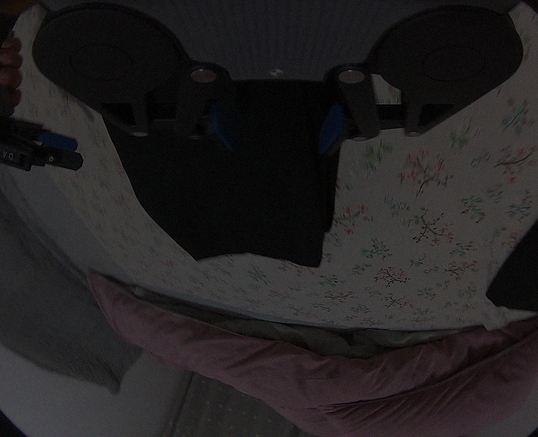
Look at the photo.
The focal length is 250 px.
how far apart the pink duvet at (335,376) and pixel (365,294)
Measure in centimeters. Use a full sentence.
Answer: Measured point to point, the pink duvet at (335,376) and pixel (365,294) are 24.5 centimetres apart.
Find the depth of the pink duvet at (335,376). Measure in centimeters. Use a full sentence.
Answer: In camera coordinates, the pink duvet at (335,376) has a depth of 46.3 centimetres.
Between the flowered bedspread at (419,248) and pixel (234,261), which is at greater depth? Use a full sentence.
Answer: Ranking the flowered bedspread at (419,248) and pixel (234,261) by depth, the farther comes out as pixel (234,261).
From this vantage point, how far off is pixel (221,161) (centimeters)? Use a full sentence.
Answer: Pixel (221,161) is at a depth of 23.0 centimetres.
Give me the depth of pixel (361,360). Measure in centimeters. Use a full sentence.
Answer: The distance from the camera to pixel (361,360) is 46.9 centimetres.
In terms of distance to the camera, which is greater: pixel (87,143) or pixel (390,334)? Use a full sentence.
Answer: From the camera's viewpoint, the farther of pixel (87,143) and pixel (390,334) is pixel (390,334).
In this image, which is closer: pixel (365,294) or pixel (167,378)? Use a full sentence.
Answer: Out of pixel (365,294) and pixel (167,378), closest to the camera is pixel (365,294).
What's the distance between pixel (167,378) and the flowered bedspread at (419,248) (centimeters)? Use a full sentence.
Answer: distance from pixel (167,378) to the flowered bedspread at (419,248) is roughly 246.3 centimetres
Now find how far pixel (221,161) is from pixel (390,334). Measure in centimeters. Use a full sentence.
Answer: Taking depth into account, pixel (390,334) and pixel (221,161) are 53.1 centimetres apart.
